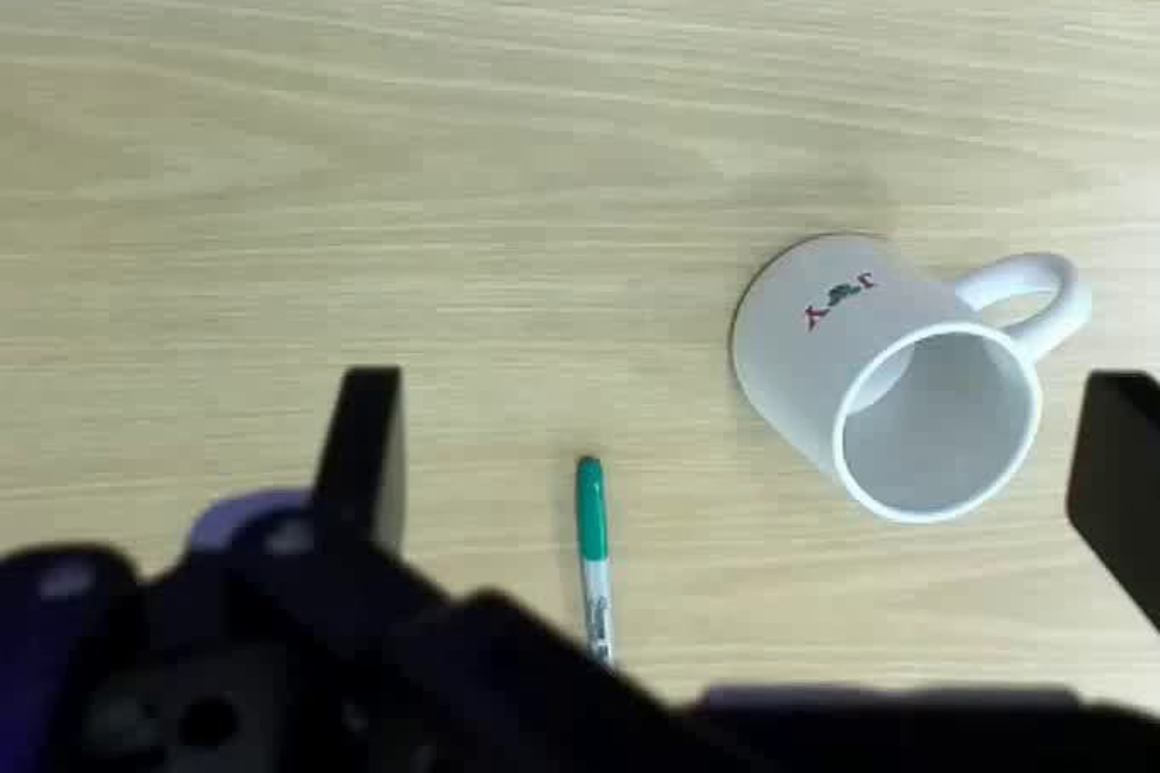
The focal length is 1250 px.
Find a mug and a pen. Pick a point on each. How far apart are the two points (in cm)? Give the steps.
Mug: pixel (904, 424), depth ≈ 56.7 cm
Pen: pixel (594, 534), depth ≈ 58.3 cm
Gap in the image plane ≈ 14.9 cm
Depth gap = 58.3 − 56.7 = 1.6 cm
Straight-line distance = √(gap in the image plane² + depth gap²) = √(14.9² + 1.6²) = 15.0 cm
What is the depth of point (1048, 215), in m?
0.607
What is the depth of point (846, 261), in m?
0.547
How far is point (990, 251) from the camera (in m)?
0.606
